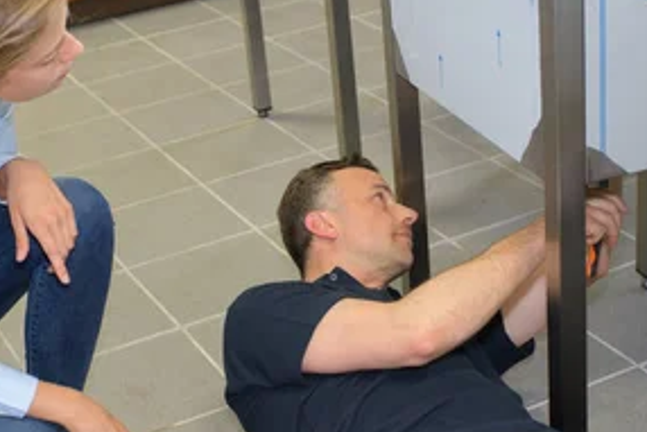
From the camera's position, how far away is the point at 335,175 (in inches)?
72.9

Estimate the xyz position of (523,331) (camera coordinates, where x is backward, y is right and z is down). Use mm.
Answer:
(-1893, 276, 159)

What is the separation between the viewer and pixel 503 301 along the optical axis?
5.64 ft

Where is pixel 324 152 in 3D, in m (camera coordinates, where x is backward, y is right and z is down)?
(-3.08, 0.00, -0.14)

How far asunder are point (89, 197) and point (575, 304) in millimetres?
689

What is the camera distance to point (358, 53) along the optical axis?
3.65 m

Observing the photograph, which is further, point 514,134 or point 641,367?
point 641,367

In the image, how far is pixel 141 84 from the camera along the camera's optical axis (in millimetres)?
3619

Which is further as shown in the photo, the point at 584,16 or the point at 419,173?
the point at 419,173

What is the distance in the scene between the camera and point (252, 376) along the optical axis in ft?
5.52

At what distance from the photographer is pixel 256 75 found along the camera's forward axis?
3311mm

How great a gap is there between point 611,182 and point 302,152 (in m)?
0.85

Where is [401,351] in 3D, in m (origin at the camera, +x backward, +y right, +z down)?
(-1.59, 0.09, 0.16)

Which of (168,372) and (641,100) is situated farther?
(168,372)

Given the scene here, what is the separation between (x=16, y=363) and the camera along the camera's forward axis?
2353 millimetres

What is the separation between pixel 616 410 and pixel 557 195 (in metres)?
0.52

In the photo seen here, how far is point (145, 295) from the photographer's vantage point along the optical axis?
8.33ft

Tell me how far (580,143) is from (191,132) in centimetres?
173

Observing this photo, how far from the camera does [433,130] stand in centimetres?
315

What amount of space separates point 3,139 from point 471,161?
129 centimetres

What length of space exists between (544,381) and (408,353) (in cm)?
64
